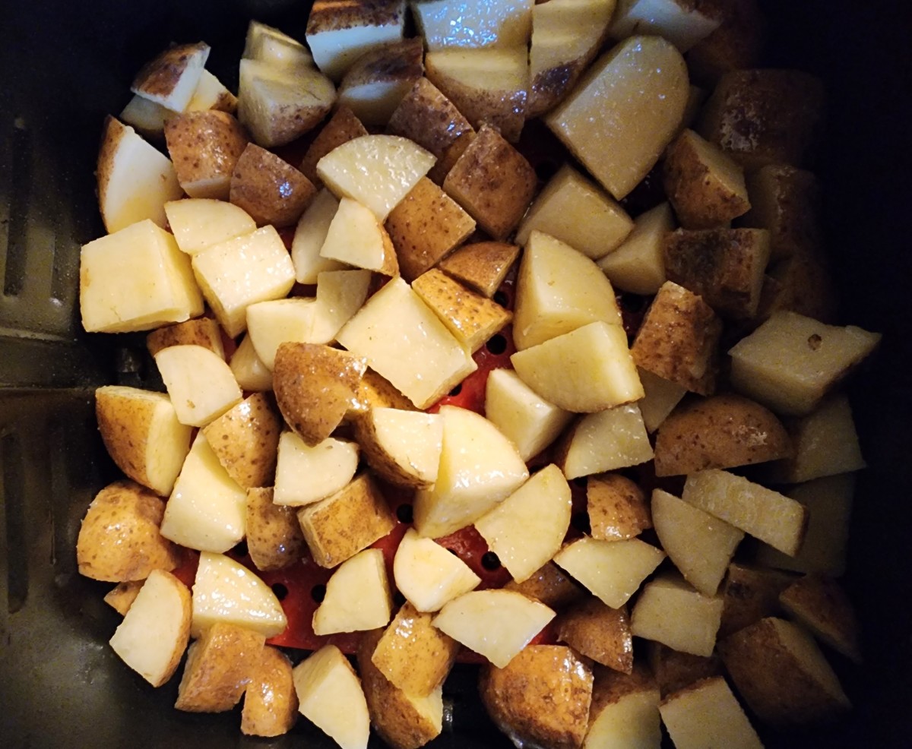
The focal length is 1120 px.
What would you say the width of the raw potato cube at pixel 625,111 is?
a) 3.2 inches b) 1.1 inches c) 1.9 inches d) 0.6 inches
b)
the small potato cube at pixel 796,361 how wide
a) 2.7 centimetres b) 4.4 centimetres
a)
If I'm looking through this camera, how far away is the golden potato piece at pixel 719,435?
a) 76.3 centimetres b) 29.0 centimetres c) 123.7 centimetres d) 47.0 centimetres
b)
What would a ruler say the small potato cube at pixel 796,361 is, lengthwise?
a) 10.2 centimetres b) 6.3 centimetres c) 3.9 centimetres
c)
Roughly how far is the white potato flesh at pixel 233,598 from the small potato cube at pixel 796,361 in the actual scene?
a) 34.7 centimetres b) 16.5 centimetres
b)
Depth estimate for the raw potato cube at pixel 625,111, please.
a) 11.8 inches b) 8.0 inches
a)
